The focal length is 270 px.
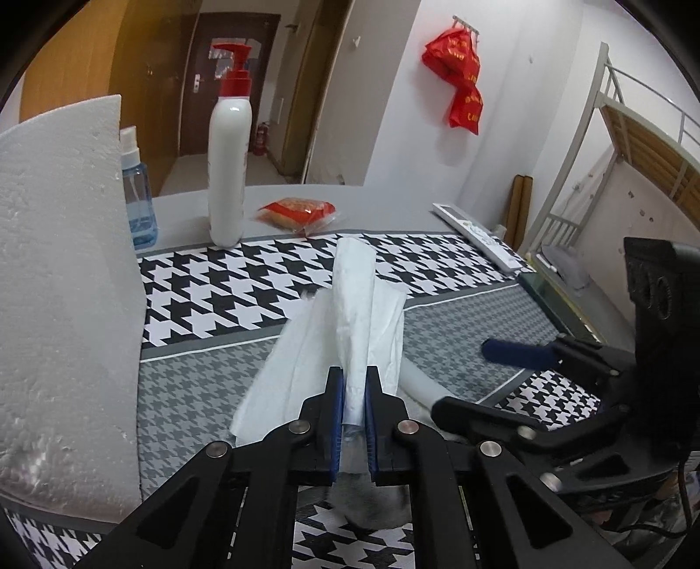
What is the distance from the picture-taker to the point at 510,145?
4.700ft

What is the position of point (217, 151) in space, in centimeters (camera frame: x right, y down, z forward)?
(-11.2, -12.7, 17.7)

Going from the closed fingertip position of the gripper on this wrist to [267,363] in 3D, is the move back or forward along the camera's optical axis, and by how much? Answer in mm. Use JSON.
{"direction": "forward", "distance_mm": 32}

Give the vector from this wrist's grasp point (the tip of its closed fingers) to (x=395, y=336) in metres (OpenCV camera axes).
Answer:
(0.026, -0.016, 0.028)

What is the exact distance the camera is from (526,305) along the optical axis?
31.0cm

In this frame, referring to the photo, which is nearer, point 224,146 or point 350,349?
point 350,349

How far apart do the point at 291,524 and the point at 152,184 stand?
2.353 meters

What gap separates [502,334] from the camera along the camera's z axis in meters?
0.250

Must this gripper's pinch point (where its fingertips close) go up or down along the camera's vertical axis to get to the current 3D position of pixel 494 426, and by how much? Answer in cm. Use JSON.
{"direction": "down", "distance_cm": 1.9}

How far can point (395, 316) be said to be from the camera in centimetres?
16.8

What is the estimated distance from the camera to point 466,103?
1018 millimetres

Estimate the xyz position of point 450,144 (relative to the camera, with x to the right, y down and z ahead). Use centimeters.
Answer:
(56.6, -92.0, 128.2)

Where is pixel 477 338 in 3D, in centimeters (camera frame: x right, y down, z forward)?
(11.9, 3.3, 23.6)

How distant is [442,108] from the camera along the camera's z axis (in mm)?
1088

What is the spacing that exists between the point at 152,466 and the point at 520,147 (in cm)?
231.9

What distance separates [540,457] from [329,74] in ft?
6.992

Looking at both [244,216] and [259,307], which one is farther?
[244,216]

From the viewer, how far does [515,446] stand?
0.084m

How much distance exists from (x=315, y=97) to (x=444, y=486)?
277.9 centimetres

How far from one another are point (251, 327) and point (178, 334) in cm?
5.6

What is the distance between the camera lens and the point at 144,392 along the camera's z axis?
12.6 centimetres

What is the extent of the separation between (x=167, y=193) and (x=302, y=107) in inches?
57.86

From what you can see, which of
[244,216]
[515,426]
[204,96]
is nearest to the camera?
[515,426]

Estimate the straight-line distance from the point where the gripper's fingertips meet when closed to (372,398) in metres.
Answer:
0.036

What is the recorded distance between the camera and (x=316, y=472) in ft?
0.214

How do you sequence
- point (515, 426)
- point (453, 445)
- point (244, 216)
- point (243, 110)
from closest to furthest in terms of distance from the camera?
point (453, 445) < point (515, 426) < point (243, 110) < point (244, 216)

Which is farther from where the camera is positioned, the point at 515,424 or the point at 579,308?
the point at 579,308
